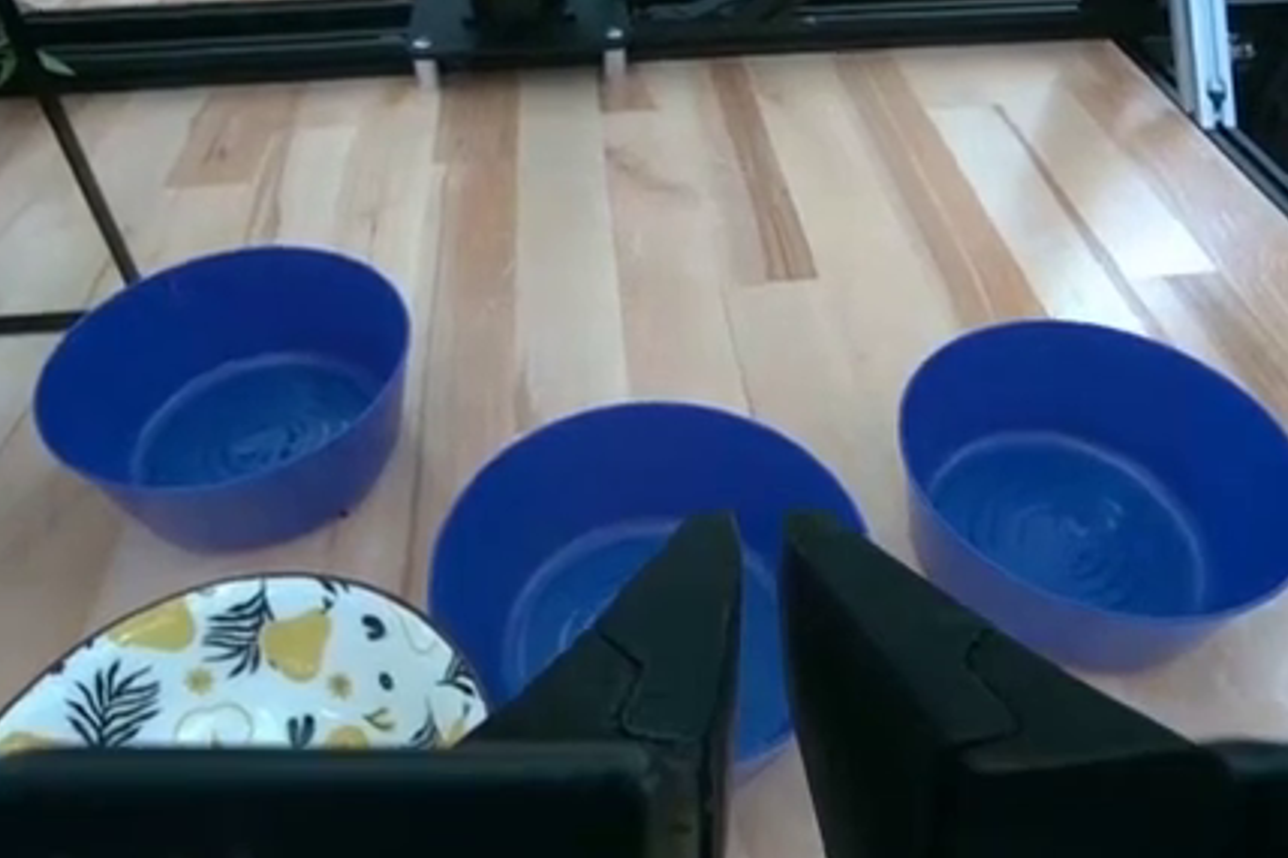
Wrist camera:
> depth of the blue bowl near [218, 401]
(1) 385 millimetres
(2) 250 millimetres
(1)
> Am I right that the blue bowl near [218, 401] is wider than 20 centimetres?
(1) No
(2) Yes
(1)
